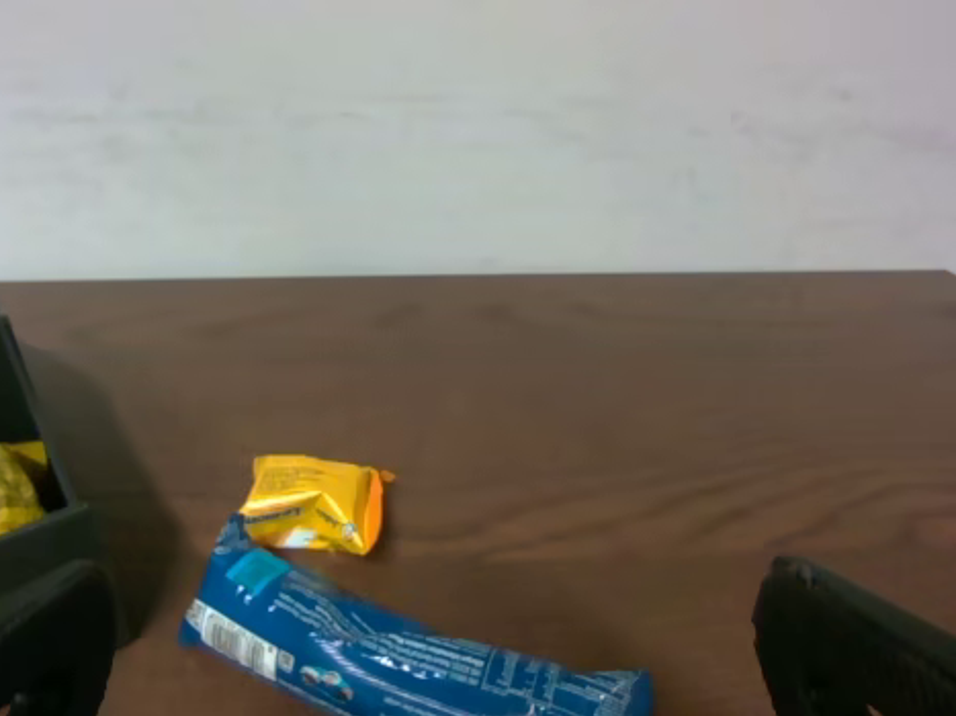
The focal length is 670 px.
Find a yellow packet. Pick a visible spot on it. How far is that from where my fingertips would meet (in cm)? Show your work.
Where the fingertips would meet: at (428, 609), depth ≈ 9.5 cm
Yellow packet: at (310, 510), depth ≈ 31.1 cm
Forward = object depth − fingertip depth = 31.1 − 9.5 = 21.6 cm
Right of the fingertips ≈ -5.6 cm
Down from the fingertips ≈ 3.3 cm
Distance = √(forward² + right² + down²) = √(21.6² + (-5.6)² + 3.3²) = 22.6 cm
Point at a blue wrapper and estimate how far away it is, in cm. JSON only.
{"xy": [406, 682], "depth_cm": 22.5}
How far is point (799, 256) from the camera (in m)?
0.625
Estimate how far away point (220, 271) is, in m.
0.608
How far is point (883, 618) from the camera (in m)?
0.074
